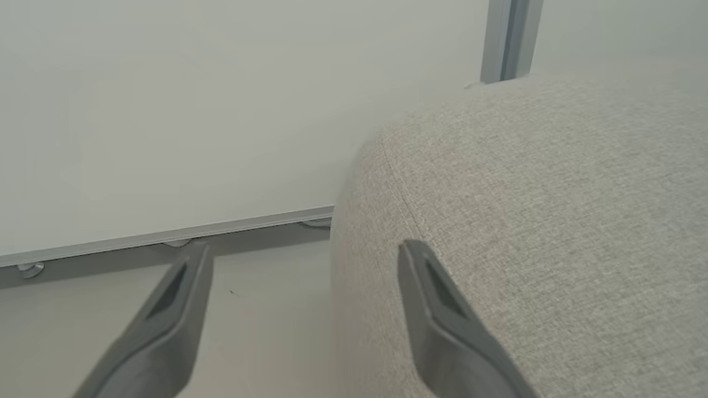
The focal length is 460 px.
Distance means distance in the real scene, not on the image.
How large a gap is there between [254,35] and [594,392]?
0.514 meters

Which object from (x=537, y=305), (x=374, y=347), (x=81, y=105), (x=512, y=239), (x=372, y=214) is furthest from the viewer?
(x=81, y=105)

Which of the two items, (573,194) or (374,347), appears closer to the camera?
(573,194)

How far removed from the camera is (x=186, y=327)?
8.1 cm

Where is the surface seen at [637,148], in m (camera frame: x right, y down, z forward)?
(0.138, -0.025, 0.241)

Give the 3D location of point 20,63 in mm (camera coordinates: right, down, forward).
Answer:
(-392, -161, 498)

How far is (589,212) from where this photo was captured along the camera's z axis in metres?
0.209

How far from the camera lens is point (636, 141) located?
9.66 inches

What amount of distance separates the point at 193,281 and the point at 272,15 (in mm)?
513

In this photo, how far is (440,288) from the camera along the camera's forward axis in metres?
0.096

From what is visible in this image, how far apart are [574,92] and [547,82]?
0.029 m

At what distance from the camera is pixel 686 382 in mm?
143

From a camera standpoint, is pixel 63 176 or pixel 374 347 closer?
pixel 374 347

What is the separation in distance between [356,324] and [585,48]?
1.870 ft

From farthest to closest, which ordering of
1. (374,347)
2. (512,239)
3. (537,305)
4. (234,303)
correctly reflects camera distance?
(234,303) > (374,347) > (512,239) > (537,305)

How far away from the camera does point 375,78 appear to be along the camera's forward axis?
61.6 centimetres

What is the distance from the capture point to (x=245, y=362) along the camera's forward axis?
0.572 m

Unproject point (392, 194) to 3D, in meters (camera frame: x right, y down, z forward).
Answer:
(0.023, -0.002, 0.282)

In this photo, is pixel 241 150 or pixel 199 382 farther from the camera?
pixel 241 150

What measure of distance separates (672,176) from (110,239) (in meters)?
0.678

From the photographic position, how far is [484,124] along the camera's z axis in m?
0.293

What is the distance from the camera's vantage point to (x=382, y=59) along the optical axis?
23.79 inches

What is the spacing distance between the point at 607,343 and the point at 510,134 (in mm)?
144
